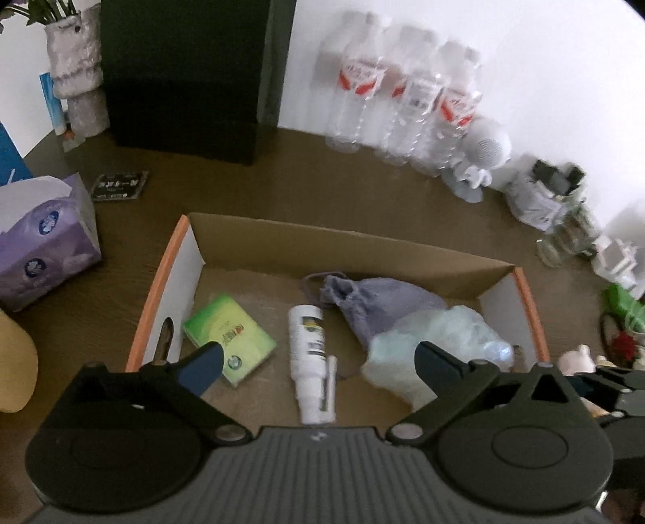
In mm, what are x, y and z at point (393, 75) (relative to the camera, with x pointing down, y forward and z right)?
(-270, 345, 101)

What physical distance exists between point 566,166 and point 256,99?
56.0 cm

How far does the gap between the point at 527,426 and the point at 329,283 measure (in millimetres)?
209

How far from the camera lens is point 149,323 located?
0.174 meters

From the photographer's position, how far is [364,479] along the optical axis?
0.149 feet

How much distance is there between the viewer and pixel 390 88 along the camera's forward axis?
0.361m

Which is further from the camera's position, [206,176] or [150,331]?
[206,176]

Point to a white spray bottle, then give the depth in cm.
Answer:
[313, 363], 22.2 cm

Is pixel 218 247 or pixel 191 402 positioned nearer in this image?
pixel 191 402

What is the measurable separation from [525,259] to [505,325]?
19.9 cm

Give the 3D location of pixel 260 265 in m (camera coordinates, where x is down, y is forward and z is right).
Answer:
(-0.005, 0.279, -0.056)

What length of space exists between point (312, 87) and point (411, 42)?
16.8 cm

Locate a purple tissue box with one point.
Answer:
(44,242)

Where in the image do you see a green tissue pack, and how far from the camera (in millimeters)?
[230,339], 225 millimeters

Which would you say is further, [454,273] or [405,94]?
[405,94]

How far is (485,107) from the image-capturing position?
14.86 inches

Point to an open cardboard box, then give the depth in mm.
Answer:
(339, 242), 255 mm

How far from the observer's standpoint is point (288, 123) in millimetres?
457

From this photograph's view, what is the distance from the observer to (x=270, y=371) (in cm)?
23.8

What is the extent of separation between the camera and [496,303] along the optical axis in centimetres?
28.9

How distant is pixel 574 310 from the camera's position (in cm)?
36.0

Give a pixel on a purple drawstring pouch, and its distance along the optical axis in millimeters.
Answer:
[375, 306], 256 millimeters

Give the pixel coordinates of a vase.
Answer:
[77, 81]
